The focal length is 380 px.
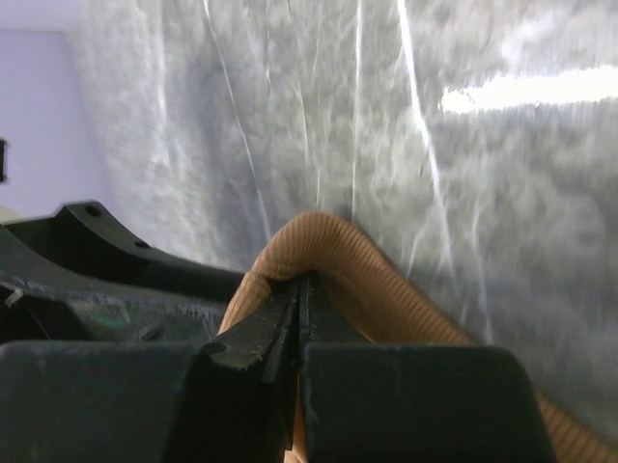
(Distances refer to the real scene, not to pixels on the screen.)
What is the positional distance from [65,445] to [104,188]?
631 millimetres

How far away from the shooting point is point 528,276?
8.2 centimetres

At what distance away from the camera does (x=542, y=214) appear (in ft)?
0.250

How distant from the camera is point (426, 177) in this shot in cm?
9.7

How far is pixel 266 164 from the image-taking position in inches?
6.34

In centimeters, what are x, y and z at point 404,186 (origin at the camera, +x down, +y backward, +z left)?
(-1.2, -10.4, -2.4)

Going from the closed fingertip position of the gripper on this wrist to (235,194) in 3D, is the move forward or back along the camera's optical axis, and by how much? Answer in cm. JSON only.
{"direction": "forward", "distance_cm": 4.8}

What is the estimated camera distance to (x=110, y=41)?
1.028ft

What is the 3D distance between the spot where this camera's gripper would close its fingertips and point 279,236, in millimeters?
31

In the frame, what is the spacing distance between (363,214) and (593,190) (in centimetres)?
6.4

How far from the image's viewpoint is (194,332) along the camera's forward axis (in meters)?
0.130

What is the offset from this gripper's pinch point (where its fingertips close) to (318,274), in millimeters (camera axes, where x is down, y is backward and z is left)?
(-3, 20, -6)

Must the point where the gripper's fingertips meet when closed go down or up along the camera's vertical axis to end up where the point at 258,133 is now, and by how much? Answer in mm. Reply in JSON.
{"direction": "up", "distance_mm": 59}

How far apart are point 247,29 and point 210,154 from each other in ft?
0.267

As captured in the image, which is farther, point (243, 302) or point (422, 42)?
point (243, 302)

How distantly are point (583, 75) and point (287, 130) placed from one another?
0.316 feet

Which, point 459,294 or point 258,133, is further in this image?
point 258,133

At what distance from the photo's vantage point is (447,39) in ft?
0.267

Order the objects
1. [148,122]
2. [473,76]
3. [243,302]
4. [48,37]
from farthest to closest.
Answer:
[48,37]
[148,122]
[243,302]
[473,76]

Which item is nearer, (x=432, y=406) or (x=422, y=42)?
(x=432, y=406)

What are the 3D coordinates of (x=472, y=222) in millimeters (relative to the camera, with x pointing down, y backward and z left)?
(-2, -90, -37)

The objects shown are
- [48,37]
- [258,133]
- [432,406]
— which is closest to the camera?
[432,406]

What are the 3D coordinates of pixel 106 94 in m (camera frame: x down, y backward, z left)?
(-0.140, -0.386, 0.216)

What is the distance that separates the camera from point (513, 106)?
75mm

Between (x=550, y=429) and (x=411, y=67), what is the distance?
8.9 cm

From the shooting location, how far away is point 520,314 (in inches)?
3.40

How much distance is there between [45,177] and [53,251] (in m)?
0.458
